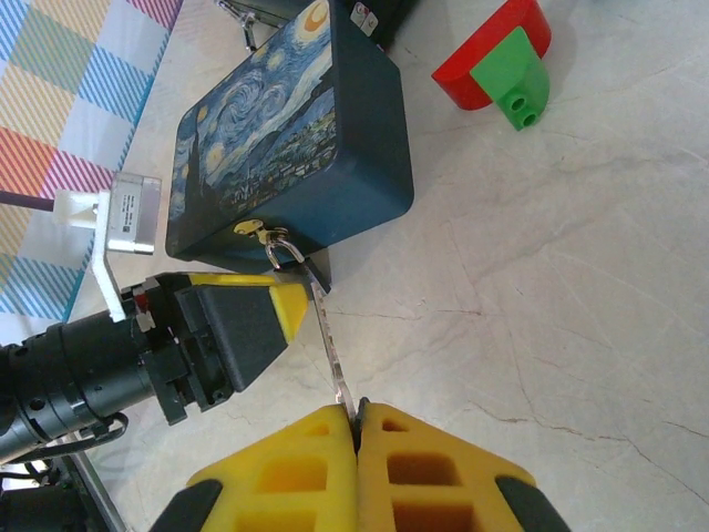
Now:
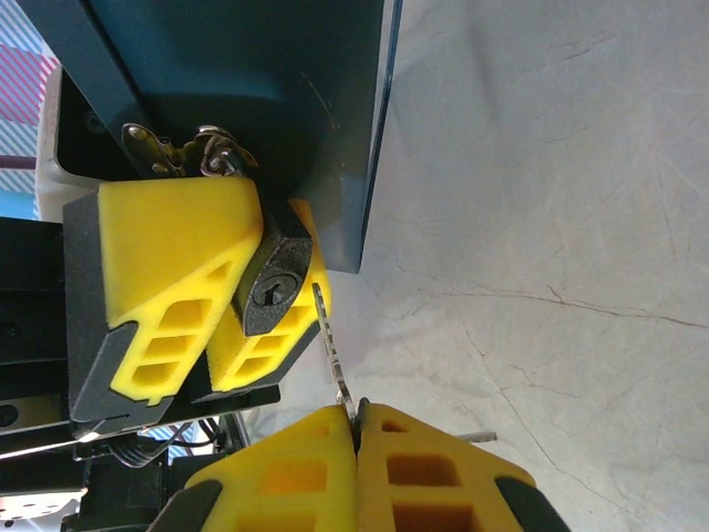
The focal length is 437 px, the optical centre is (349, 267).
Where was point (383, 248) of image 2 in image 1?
hidden
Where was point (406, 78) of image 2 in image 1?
hidden
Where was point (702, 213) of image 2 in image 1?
[390, 273]
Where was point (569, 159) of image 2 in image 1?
[348, 246]
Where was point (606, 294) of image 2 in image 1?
[359, 307]
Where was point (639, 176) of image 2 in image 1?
[372, 257]
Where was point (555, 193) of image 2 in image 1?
[342, 262]
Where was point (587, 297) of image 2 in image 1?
[352, 309]
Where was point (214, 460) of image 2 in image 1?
[51, 490]
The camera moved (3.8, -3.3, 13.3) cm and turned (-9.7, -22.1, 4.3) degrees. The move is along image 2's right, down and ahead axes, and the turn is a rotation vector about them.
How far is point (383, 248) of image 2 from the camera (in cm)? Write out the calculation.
Match in image 1: hidden, so can't triangulate
Depth by eye ≈ 23.8 cm
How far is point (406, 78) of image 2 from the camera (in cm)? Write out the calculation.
Match in image 1: hidden, so can't triangulate
Depth by eye ≈ 23.3 cm
